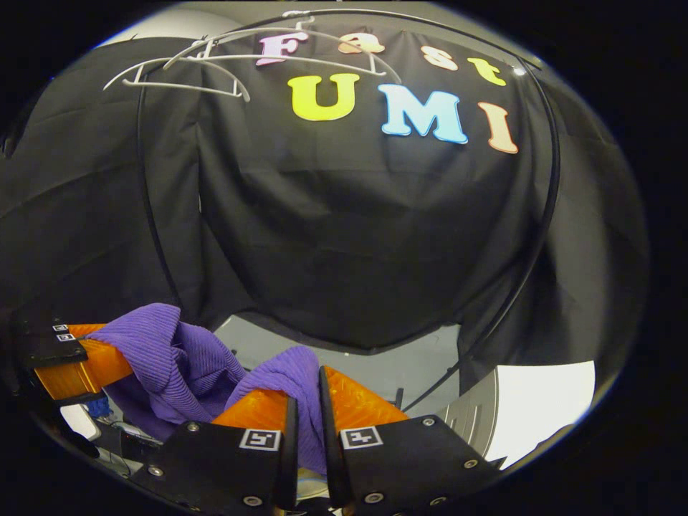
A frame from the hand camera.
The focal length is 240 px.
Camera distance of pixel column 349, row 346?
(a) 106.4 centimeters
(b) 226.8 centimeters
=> (a) 106.4 centimeters
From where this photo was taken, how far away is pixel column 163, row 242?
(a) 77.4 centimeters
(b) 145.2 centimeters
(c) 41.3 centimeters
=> (a) 77.4 centimeters
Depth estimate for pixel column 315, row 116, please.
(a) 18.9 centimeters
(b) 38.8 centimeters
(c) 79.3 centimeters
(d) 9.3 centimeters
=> (c) 79.3 centimeters
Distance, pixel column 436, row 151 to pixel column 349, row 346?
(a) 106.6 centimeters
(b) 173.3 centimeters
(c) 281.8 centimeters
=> (a) 106.6 centimeters
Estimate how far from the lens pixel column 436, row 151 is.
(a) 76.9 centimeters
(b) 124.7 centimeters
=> (a) 76.9 centimeters
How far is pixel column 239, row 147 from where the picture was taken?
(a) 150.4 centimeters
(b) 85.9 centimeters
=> (b) 85.9 centimeters
